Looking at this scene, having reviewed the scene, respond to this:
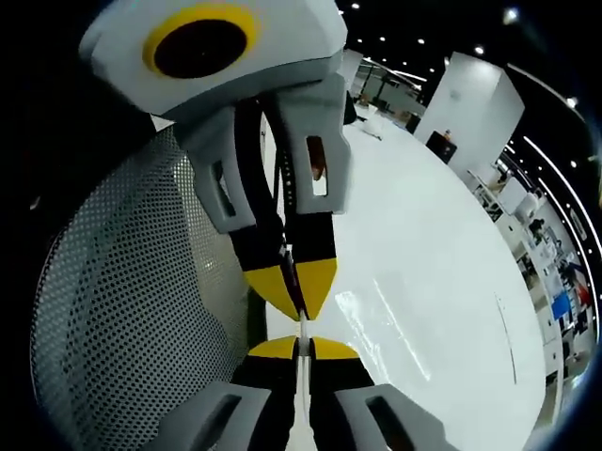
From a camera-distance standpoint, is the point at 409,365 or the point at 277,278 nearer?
the point at 277,278

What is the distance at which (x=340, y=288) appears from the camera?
9.43 inches

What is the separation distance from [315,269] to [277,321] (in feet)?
0.408

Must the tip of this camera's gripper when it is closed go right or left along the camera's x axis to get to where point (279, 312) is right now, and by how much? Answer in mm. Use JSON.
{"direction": "left", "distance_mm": 35}

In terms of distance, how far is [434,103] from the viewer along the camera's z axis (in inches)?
72.65

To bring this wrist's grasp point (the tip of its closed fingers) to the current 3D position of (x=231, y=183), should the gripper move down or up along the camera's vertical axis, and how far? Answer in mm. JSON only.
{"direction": "up", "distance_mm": 81}

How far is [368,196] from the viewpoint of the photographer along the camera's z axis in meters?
0.394

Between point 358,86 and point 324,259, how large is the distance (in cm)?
607.4

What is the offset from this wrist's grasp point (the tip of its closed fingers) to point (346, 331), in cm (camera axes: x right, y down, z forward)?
(4.0, 5.0, 7.8)

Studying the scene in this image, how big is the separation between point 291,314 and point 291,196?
0.069 metres

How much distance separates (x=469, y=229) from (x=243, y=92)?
743 mm

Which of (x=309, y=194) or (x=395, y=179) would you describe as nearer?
(x=309, y=194)

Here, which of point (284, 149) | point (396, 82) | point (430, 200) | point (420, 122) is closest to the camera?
point (284, 149)

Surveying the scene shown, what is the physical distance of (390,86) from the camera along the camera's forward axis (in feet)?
12.069

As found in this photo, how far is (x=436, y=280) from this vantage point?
297mm

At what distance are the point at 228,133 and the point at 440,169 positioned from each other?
1.181 metres

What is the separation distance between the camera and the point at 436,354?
204mm

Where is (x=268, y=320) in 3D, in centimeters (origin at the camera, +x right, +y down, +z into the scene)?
(-3.5, 8.5, 19.3)

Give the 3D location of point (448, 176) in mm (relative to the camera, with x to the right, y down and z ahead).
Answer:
(807, -349, 837)

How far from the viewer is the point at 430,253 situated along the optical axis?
33.9 centimetres

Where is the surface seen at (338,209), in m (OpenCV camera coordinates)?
(0.016, -0.013, 0.086)

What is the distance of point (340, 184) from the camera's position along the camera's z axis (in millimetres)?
81

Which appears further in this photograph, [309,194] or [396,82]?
[396,82]

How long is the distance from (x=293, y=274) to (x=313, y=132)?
0.243ft

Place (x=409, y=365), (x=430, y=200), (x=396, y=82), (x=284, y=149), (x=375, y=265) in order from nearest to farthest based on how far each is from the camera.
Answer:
1. (x=284, y=149)
2. (x=409, y=365)
3. (x=375, y=265)
4. (x=430, y=200)
5. (x=396, y=82)

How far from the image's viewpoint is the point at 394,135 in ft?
3.166

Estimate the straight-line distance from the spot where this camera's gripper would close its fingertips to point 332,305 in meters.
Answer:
0.100
